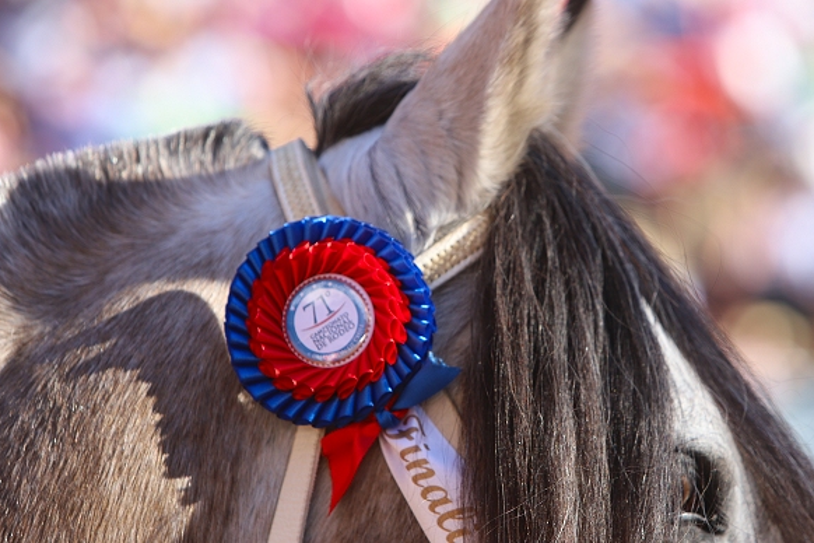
I need the width of the prize rosette. Give it in m.
0.119 metres
width of the red ribbon tail at pixel (347, 455) (m)?
0.025 metres
How wide is the red rosette layer, so I know how far to open the claw (m)?
0.092 metres
What's the range from the camera to the red ribbon tail at pixel (347, 455) (m)?
0.656 metres
